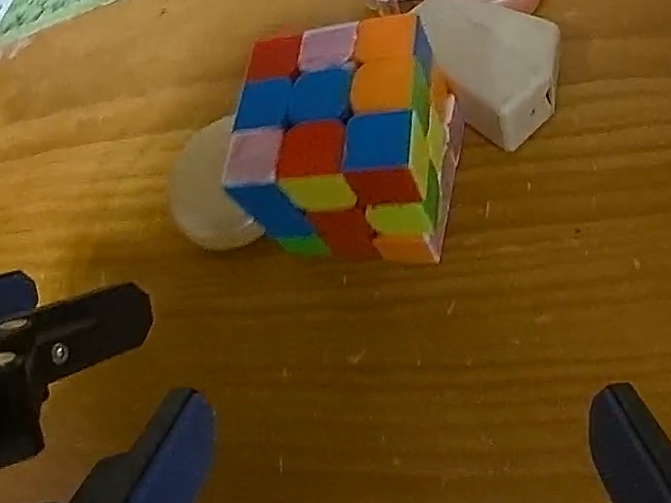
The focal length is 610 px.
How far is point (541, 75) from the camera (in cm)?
18.5
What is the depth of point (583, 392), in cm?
16.3
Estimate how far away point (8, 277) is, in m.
0.18
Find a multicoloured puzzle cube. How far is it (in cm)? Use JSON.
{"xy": [348, 128], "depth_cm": 15.5}
